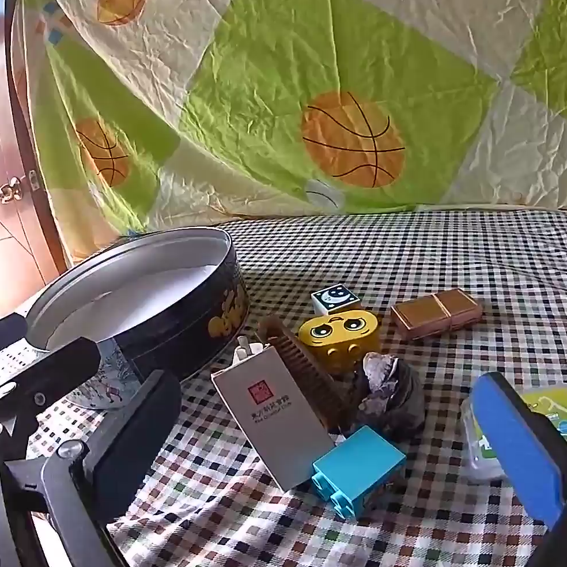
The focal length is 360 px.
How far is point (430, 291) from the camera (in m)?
0.356
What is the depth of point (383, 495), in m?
0.170
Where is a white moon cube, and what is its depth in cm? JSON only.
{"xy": [333, 300], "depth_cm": 31.2}
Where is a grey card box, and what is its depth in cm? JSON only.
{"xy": [273, 417], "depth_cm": 18.2}
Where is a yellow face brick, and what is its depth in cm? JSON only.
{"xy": [338, 336], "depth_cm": 26.4}
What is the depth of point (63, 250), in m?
0.767
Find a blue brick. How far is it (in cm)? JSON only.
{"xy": [358, 468], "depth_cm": 16.1}
